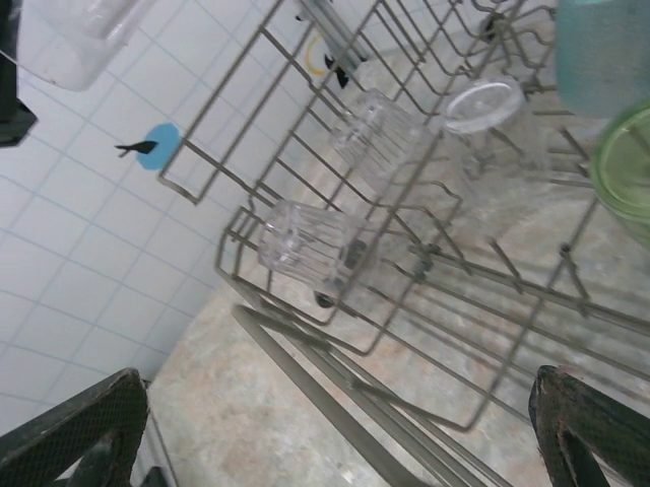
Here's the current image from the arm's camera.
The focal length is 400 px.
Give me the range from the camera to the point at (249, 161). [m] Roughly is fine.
0.73 metres

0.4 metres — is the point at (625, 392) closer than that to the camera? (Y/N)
Y

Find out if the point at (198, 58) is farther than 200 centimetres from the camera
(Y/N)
N

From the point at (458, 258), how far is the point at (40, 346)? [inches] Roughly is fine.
25 inches

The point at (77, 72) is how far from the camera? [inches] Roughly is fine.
9 inches

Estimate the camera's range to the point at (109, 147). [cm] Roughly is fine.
60 centimetres

